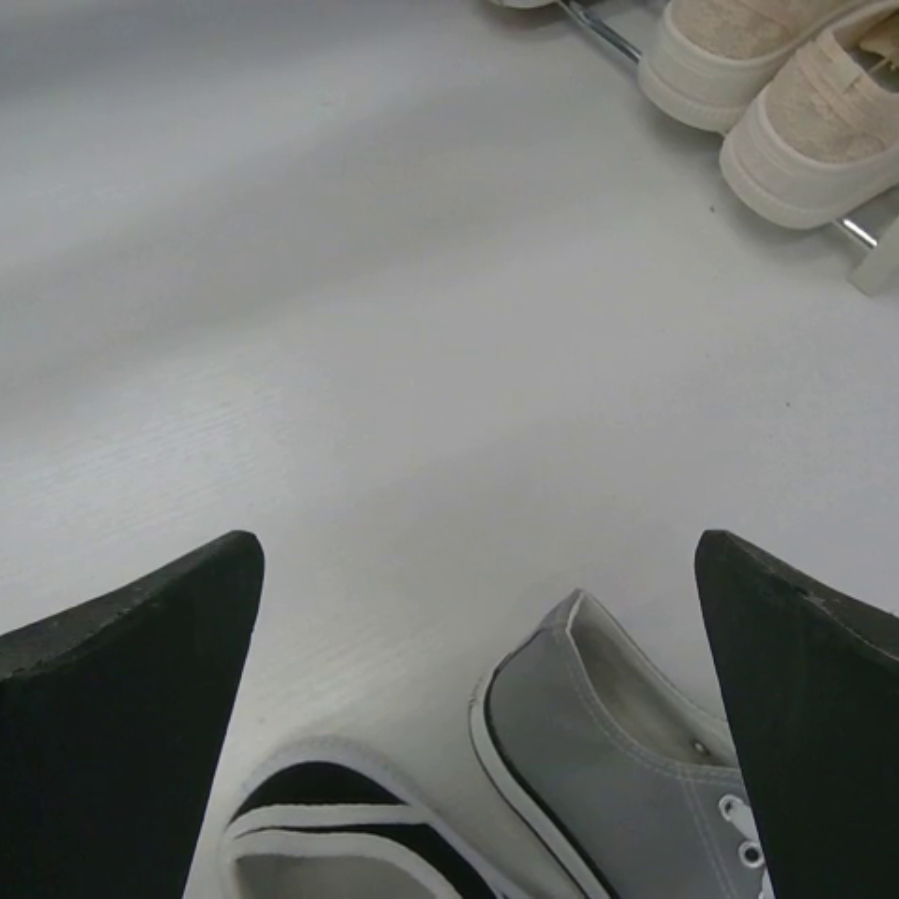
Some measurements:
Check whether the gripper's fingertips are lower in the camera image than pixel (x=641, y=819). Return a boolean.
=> false
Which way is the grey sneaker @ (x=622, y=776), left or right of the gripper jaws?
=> right
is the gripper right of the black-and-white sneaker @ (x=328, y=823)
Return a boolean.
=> true
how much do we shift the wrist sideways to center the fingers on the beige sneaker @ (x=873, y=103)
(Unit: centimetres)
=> right by 19.0
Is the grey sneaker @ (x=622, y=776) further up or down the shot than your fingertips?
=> down
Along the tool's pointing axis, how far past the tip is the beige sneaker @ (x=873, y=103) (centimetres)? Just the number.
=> 28.1
